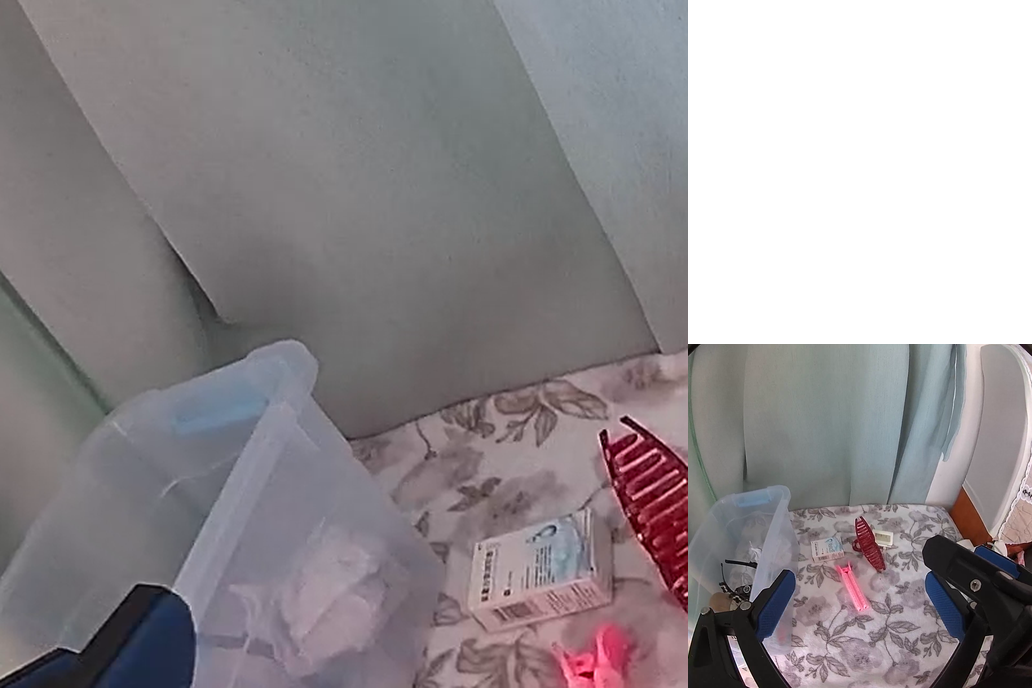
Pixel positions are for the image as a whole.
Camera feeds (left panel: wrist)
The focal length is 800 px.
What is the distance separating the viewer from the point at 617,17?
29.0cm

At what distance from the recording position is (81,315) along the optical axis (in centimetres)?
51.9

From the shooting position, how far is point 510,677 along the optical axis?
0.362 m

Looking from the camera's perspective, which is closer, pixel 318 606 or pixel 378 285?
pixel 318 606

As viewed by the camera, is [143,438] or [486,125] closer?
[486,125]

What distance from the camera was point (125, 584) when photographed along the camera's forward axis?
0.485 meters

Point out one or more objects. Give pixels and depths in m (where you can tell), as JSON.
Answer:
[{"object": "small white-and-blue box", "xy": [545, 573], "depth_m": 0.366}, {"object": "clear plastic bin", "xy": [192, 521]}]

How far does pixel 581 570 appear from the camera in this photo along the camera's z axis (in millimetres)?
353

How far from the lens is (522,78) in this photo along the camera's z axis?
13.80 inches

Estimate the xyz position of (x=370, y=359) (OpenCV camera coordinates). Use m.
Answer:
(0.017, 0.010, 0.526)

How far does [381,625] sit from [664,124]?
283 millimetres

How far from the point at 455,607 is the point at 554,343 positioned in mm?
171

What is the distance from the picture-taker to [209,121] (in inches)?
15.84

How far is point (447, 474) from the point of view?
0.516 metres

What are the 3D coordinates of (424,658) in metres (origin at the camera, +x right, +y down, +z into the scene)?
(0.039, 0.171, 0.409)

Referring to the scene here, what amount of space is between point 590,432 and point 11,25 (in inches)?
16.66

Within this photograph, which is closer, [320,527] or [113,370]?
[320,527]

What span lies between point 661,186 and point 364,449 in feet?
1.049
